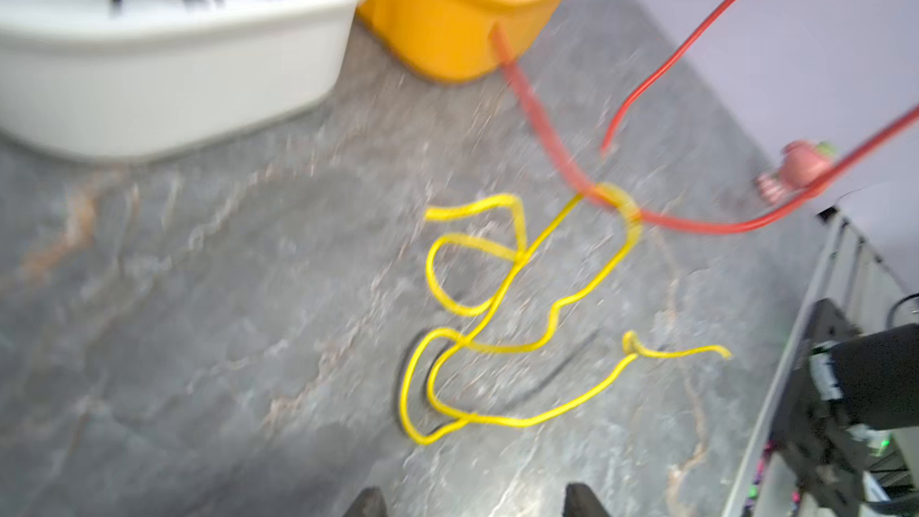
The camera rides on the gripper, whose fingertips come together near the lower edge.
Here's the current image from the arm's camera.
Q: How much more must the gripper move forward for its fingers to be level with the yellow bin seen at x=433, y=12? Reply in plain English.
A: About 18.6 centimeters along the axis.
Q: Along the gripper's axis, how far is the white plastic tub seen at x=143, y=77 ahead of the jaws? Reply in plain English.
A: I'd say 7.4 centimeters.
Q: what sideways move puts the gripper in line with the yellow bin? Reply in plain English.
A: About 1.6 centimeters to the left.
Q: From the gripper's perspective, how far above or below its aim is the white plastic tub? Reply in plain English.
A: Nudge it 9.2 centimeters up.
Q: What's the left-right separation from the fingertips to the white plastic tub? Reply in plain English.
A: I'd say 10.0 centimeters to the left.
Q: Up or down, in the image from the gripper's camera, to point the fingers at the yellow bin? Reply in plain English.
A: Up, as the camera sees it.
